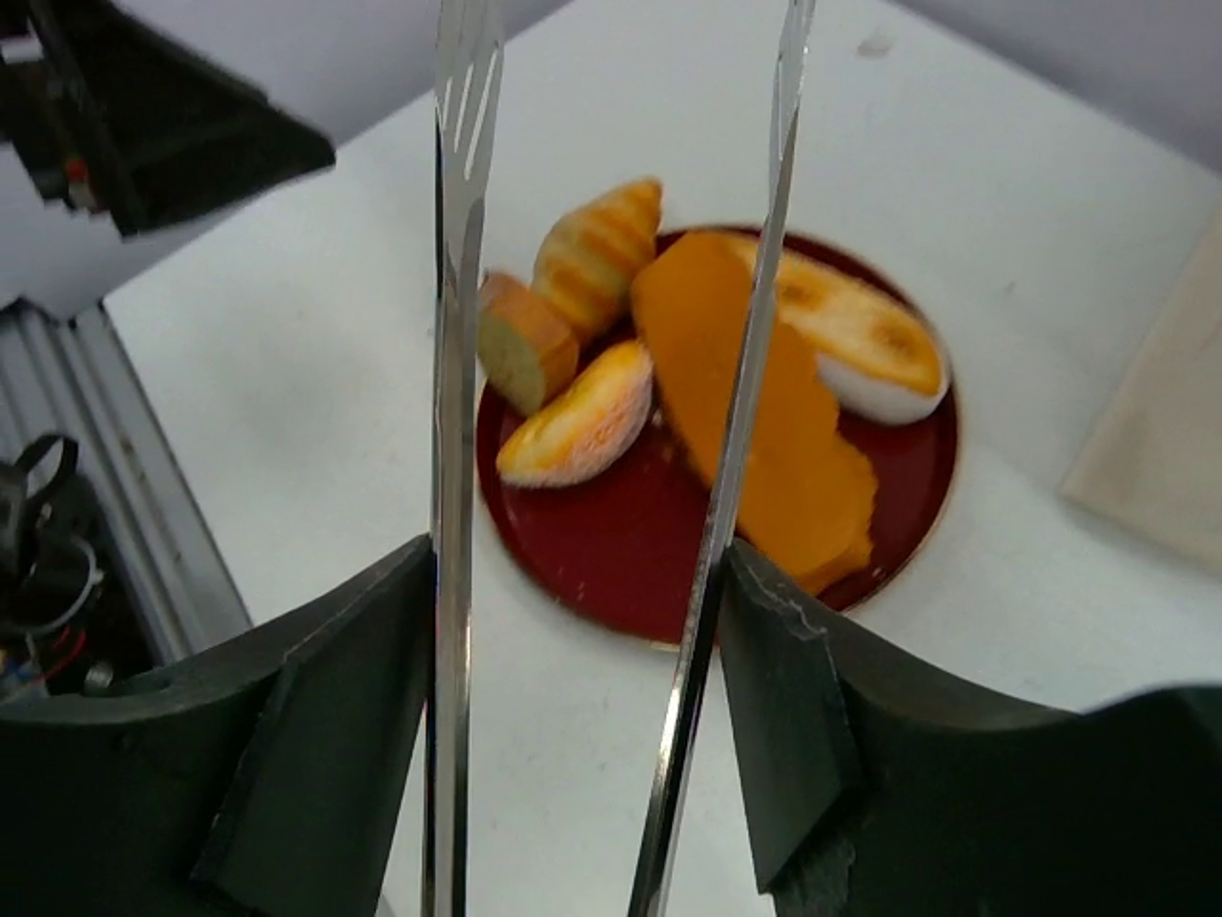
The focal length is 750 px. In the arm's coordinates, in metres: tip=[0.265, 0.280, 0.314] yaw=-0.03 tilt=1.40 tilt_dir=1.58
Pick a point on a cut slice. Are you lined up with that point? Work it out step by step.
Cut slice: at (587, 428)
Going straight down, the gripper lands at: (693, 765)
Gap right in the image ≈ -0.050 m
Gap up in the image ≈ 0.177 m
Image right, in the arm's axes = (cos(yaw), sin(yaw)) = (cos(-0.03), sin(-0.03)) = (1.000, -0.030)
Image up, in the arm's axes = (-sin(yaw), cos(yaw)) = (0.030, 1.000)
Move = gap right · image right + gap up · image up = -0.050 · (1.000, -0.030) + 0.177 · (0.030, 1.000) = (-0.045, 0.178) m
New position = tip + move = (0.265, 0.280) + (-0.045, 0.178) = (0.220, 0.458) m
Length of the move = √((-0.045)² + 0.178²) = 0.184 m
Lined up (within 0.02 m)? 0.184 ≥ 0.02, so no
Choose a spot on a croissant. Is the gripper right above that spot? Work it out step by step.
Croissant: at (596, 249)
Going straight down, the gripper lands at: (693, 765)
Gap right in the image ≈ -0.043 m
Gap up in the image ≈ 0.297 m
Image right, in the arm's axes = (cos(yaw), sin(yaw)) = (cos(-0.03), sin(-0.03)) = (1.000, -0.030)
Image up, in the arm's axes = (-sin(yaw), cos(yaw)) = (0.030, 1.000)
Move = gap right · image right + gap up · image up = -0.043 · (1.000, -0.030) + 0.297 · (0.030, 1.000) = (-0.034, 0.298) m
New position = tip + move = (0.265, 0.280) + (-0.034, 0.298) = (0.231, 0.578) m
Length of the move = √((-0.034)² + 0.298²) = 0.300 m
Lined up (within 0.02 m)? 0.300 ≥ 0.02, so no
